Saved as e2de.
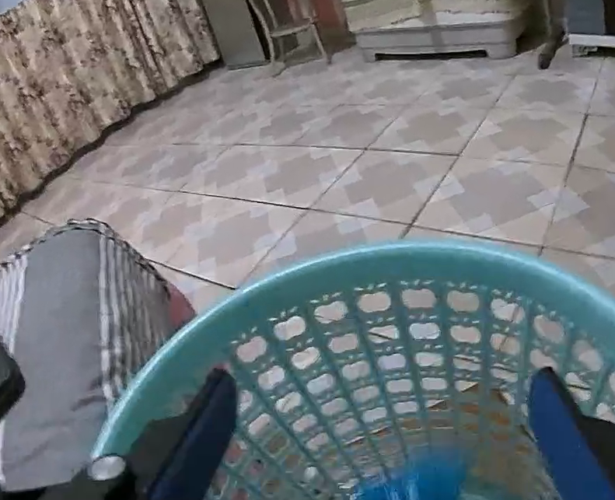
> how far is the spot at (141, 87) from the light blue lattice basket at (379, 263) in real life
Approximately 109.5 inches.
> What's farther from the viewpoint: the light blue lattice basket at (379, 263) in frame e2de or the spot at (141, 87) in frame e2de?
The spot at (141, 87) in frame e2de.
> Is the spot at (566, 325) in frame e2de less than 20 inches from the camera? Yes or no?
Yes.
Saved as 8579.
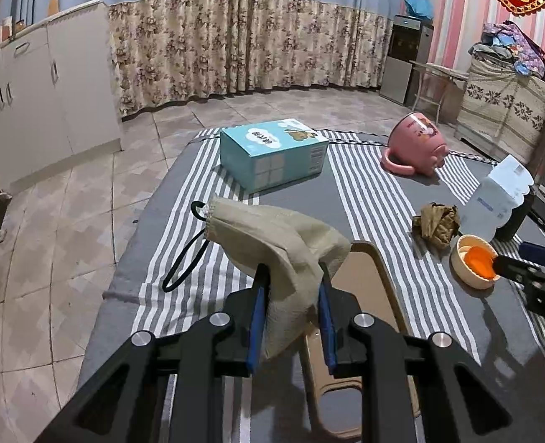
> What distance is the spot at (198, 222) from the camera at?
Approximately 9.1 inches.
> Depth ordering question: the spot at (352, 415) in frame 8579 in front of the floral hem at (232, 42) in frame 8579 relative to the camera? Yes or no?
Yes.
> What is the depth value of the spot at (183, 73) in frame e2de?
Approximately 109.3 inches.
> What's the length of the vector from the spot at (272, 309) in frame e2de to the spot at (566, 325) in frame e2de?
Approximately 5.6 inches.
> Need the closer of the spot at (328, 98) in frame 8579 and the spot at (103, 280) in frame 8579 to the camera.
The spot at (103, 280) in frame 8579.
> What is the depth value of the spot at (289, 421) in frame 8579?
Approximately 4.6 inches.
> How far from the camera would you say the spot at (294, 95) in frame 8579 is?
Approximately 85.9 inches.
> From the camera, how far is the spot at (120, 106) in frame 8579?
Approximately 62.8 inches.
